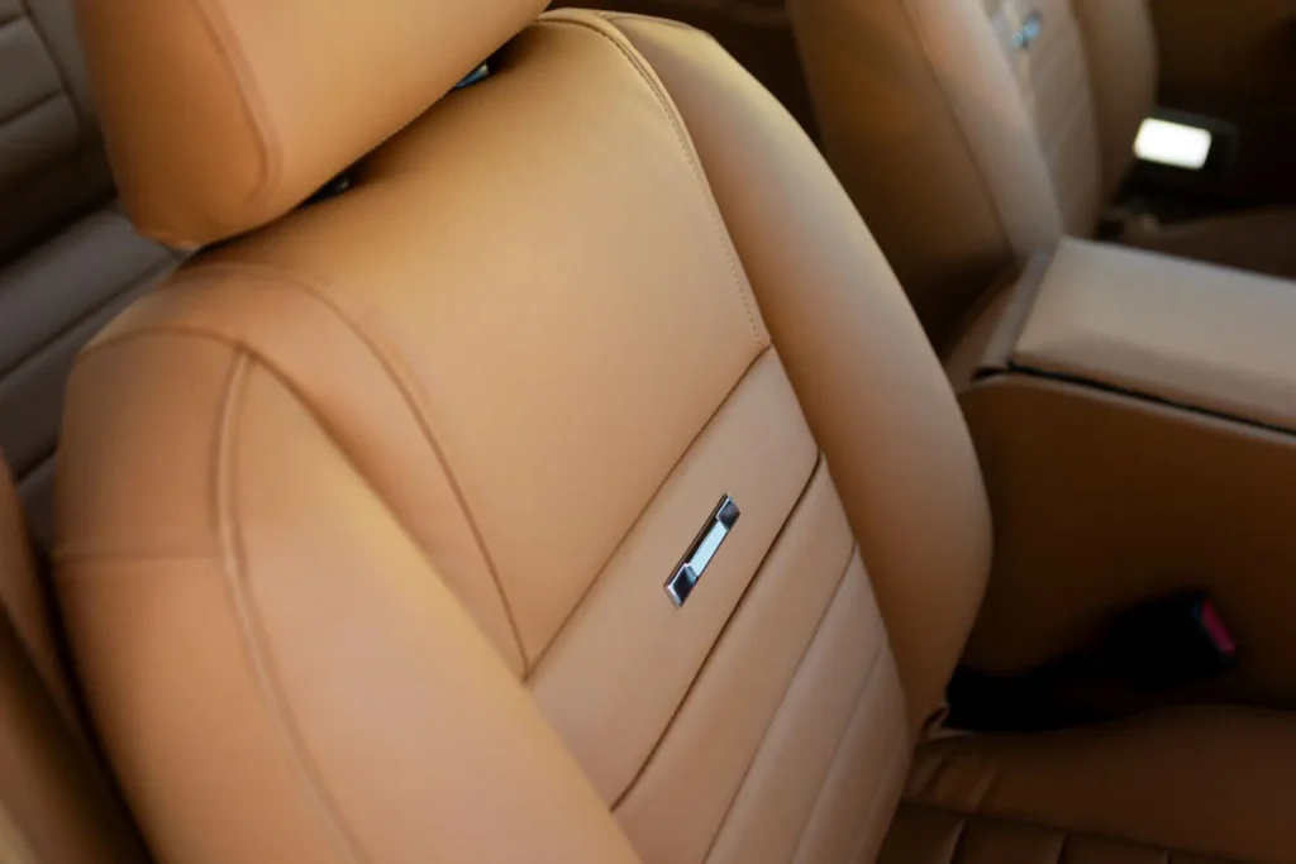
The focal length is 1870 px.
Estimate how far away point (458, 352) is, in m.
0.958
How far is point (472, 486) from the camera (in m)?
0.955
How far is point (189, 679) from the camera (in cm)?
83.8
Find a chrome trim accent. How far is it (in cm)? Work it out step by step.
Position in the image: (701, 550)
Edges: (671, 601), (733, 499)
Apparent size = sqrt((733 - 671)^2 + (601 - 499)^2) = 119 px
Real size: about 7.0 cm
Depth = focal length * real size / apparent size = 1870 * 7.0 / 119 = 110.0 cm
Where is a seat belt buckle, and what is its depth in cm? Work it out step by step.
Position in the image: (1172, 641)
Edges: (1109, 647), (1235, 638)
Apparent size = sqrt((1235 - 1109)^2 + (647 - 638)^2) = 126 px
Real size: about 9.1 cm
Depth = focal length * real size / apparent size = 1870 * 9.1 / 126 = 135.1 cm
